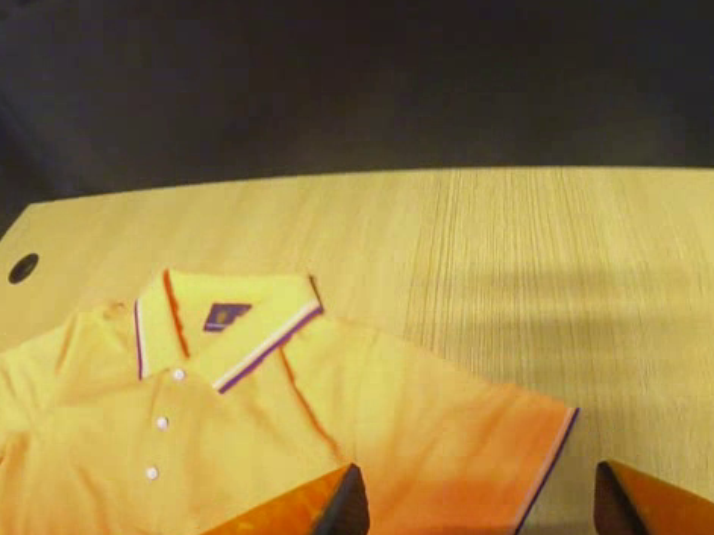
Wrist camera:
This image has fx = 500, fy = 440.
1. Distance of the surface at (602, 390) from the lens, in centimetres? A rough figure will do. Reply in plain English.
Along the camera's viewing axis, the surface at (602, 390) is 26 cm out.
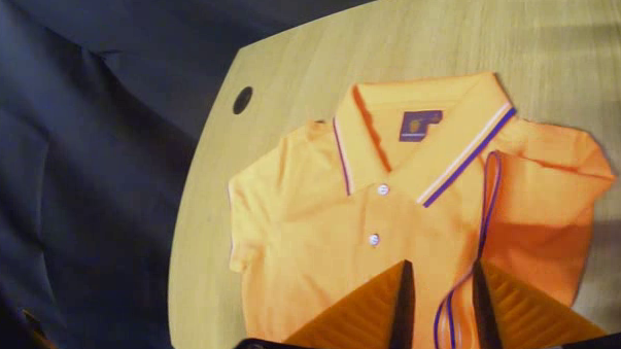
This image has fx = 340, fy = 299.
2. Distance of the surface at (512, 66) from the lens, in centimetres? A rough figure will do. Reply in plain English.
Along the camera's viewing axis, the surface at (512, 66) is 21 cm out.
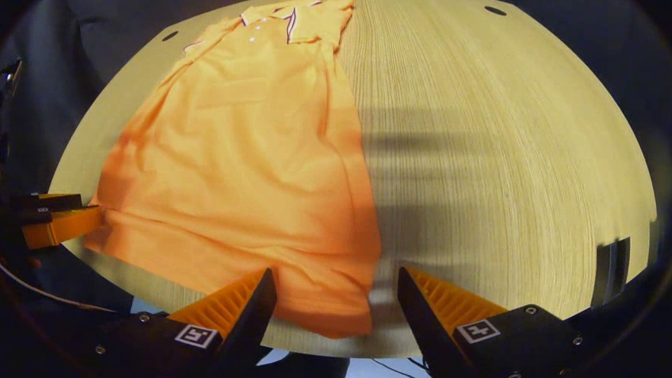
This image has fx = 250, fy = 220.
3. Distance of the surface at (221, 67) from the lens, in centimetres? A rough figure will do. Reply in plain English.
Along the camera's viewing axis, the surface at (221, 67) is 22 cm out.
